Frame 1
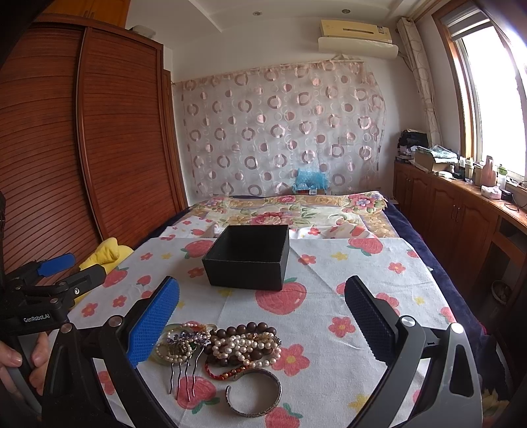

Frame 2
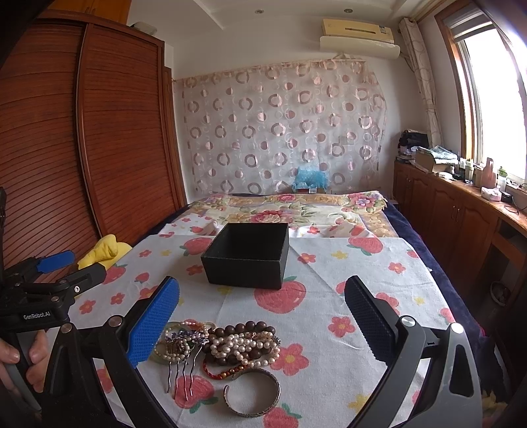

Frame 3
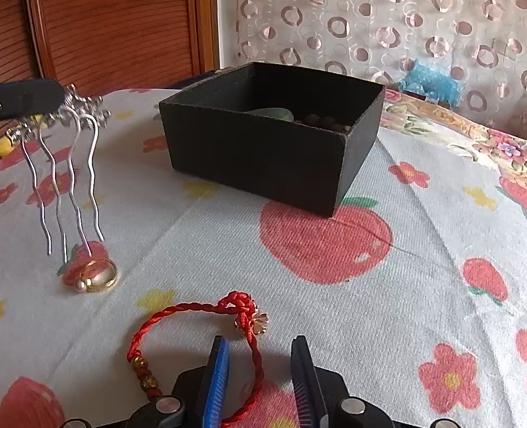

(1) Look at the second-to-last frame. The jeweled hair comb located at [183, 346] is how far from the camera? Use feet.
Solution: 0.6
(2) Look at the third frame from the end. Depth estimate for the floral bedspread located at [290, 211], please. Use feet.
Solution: 4.4
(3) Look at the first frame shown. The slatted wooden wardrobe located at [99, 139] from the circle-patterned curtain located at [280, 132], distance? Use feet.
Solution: 5.6
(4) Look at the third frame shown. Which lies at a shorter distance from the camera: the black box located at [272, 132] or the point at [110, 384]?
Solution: point at [110, 384]
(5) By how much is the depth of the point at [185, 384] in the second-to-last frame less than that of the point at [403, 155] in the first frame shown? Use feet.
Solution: 5.0
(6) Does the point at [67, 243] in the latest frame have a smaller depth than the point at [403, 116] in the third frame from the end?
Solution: Yes
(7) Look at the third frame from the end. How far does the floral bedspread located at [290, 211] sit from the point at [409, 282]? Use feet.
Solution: 3.6
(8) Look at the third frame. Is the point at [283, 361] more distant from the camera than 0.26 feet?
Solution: Yes
